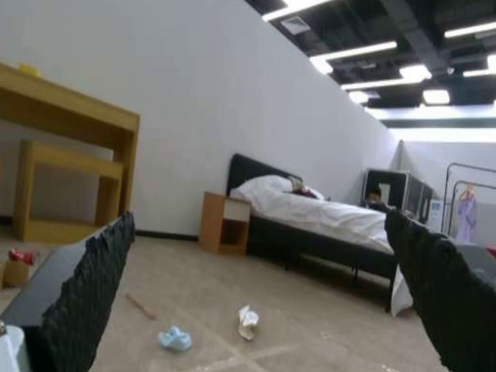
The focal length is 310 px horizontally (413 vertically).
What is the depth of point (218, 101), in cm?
336.4
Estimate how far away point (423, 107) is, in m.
7.650
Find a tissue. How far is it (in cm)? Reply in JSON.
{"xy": [247, 321], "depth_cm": 133.7}
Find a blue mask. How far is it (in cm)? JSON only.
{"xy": [174, 340], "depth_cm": 107.0}
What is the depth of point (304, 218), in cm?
283.6
